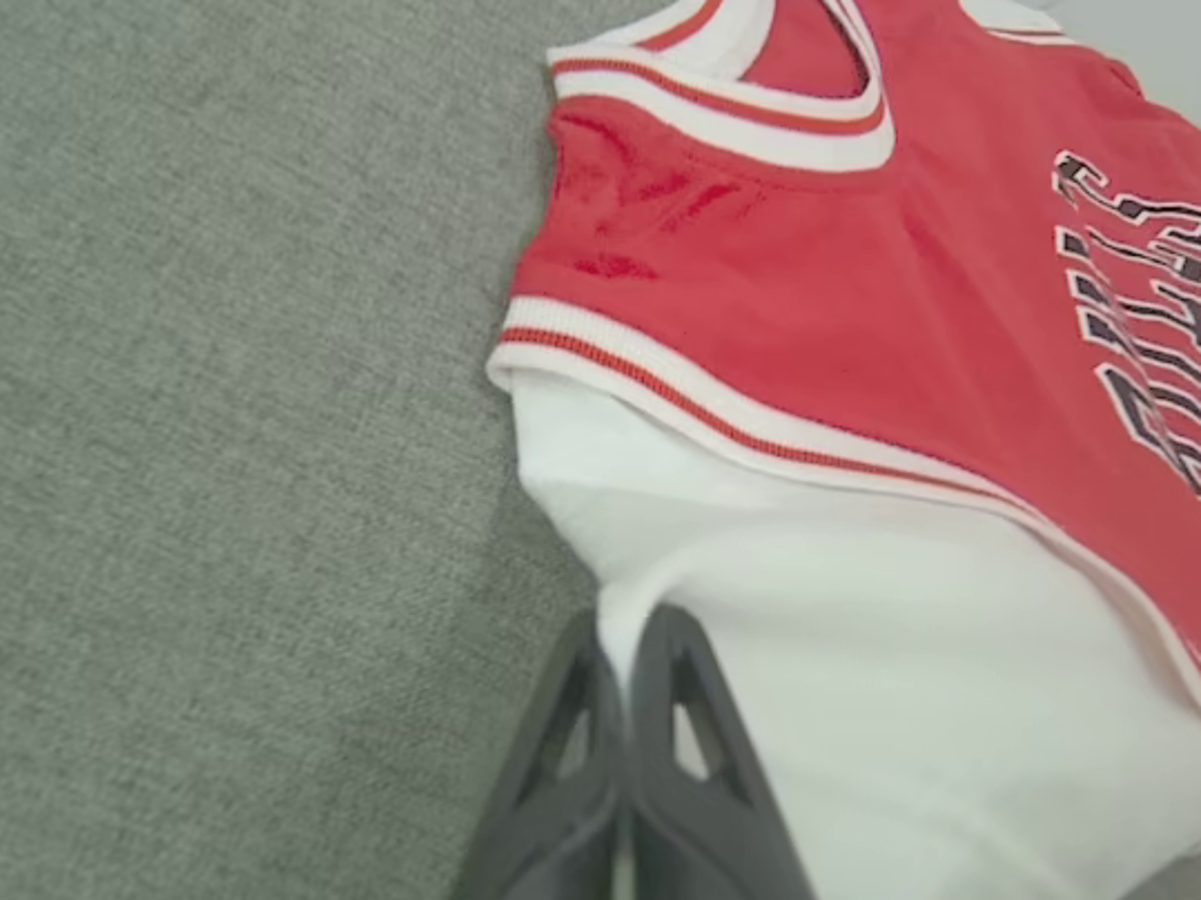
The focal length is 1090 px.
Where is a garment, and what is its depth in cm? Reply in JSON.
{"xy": [903, 266], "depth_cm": 23.3}
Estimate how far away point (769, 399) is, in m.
0.194
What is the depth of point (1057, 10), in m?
0.580
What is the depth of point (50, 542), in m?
0.137
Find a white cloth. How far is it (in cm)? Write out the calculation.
Location: (981, 738)
Endpoints: (521, 372), (1131, 890)
Size in pixels = √((1131 − 521)² + (890 − 372)²) = 800 px
Physical size ≈ 13.0 cm
Depth = focal length × physical size ÷ size in pixels = 1090 × 13.0 ÷ 800 = 17.7 cm
